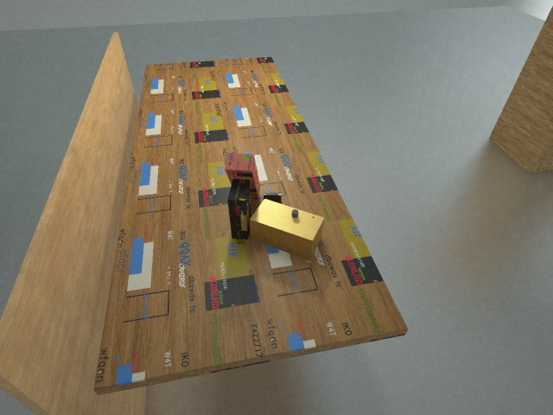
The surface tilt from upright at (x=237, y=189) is 90 degrees.
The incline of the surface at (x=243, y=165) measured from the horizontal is 31 degrees.
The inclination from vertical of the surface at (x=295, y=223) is 90 degrees.
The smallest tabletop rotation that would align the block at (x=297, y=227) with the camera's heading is 66 degrees.
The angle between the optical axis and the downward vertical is 47 degrees.
